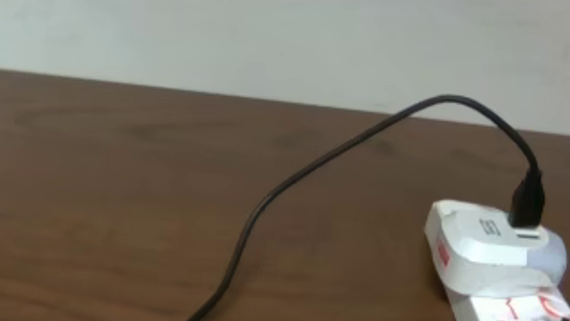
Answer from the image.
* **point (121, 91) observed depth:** 599 mm
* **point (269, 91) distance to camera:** 621 mm
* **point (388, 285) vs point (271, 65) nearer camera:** point (388, 285)
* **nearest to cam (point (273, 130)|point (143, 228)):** point (143, 228)
